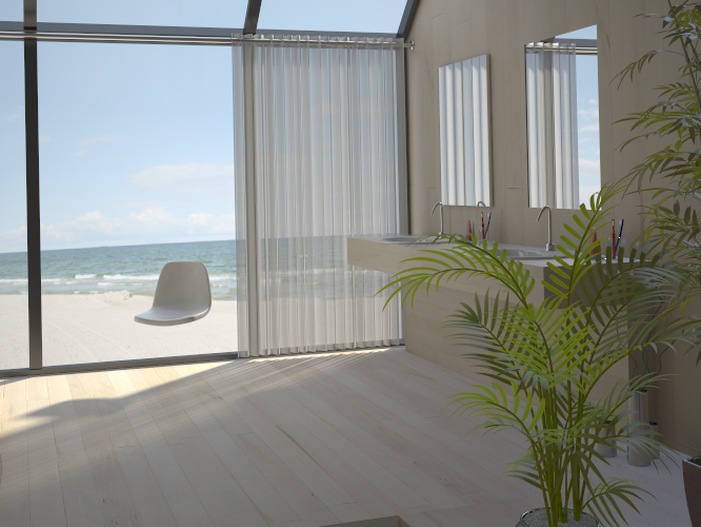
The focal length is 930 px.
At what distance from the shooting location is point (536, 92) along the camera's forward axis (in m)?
4.82

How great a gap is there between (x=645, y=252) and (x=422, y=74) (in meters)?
3.66

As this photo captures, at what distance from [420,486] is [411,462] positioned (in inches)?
11.8

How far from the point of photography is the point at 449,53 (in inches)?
226

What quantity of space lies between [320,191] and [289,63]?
2.81ft

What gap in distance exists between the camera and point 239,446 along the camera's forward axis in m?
4.14

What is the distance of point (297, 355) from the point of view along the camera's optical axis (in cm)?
622

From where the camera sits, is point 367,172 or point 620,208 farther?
point 367,172

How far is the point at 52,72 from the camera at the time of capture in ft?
50.0

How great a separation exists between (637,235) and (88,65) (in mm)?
13051

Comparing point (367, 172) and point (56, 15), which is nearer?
point (367, 172)

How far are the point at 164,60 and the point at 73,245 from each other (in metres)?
3.50

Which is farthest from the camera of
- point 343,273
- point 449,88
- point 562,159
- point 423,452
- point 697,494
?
point 343,273

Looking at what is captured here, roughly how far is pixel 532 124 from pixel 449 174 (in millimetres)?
973

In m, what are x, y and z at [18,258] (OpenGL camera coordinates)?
(-5.49, 0.08, -15.33)

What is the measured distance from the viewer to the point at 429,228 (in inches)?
243

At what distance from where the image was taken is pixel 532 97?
487 cm

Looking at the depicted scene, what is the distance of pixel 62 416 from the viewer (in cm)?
470

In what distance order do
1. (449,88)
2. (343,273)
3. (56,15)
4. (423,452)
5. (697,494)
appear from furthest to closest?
(56,15) > (343,273) > (449,88) > (423,452) > (697,494)

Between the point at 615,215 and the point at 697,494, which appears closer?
the point at 697,494

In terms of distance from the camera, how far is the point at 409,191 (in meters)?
6.44

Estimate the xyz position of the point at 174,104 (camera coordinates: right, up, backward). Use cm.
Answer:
(-304, 273, -1583)

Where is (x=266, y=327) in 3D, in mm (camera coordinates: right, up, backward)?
(-539, -406, -6056)
